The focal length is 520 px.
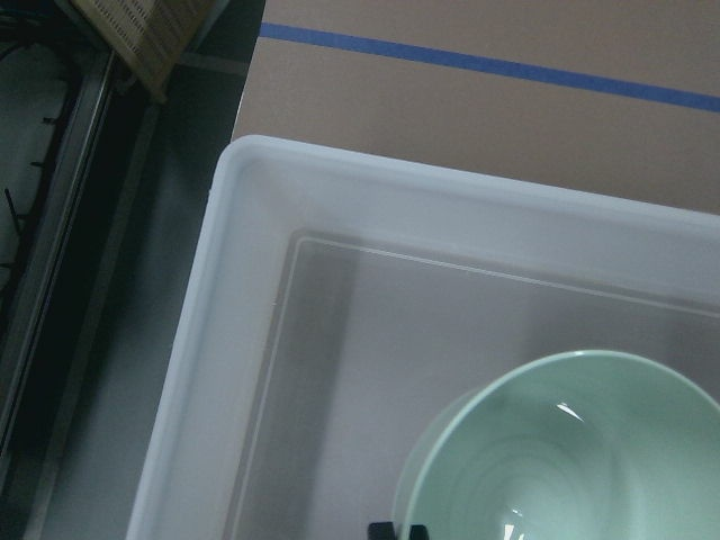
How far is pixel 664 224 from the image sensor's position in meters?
0.201

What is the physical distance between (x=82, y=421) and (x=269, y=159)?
107.9 centimetres

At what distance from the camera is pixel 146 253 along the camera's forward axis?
1.139 meters

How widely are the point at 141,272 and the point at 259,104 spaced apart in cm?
91.7

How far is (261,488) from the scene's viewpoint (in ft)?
0.925

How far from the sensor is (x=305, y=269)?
301 millimetres

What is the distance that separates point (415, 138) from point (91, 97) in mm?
1017

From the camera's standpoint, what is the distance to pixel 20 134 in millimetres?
1094

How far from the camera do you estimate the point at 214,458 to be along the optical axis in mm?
255

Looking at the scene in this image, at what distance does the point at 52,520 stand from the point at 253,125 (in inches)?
43.03

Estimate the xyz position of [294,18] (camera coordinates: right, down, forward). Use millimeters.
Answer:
(-42, -160, 329)

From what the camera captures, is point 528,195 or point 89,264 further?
point 89,264

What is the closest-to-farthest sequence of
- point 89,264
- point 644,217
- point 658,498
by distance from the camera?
point 644,217 < point 658,498 < point 89,264

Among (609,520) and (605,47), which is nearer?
(609,520)

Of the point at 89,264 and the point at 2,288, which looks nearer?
the point at 2,288

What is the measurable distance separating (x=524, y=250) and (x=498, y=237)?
22mm

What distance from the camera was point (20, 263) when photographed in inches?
40.72

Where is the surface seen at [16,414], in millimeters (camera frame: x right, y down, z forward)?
(-716, 294, 1083)

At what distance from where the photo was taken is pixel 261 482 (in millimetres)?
283

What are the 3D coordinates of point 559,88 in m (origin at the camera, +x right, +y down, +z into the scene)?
(0.119, -0.111, 0.313)

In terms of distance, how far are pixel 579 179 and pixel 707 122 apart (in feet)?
0.274

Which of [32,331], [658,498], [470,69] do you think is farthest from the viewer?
[32,331]

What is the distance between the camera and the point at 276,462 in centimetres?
28.4
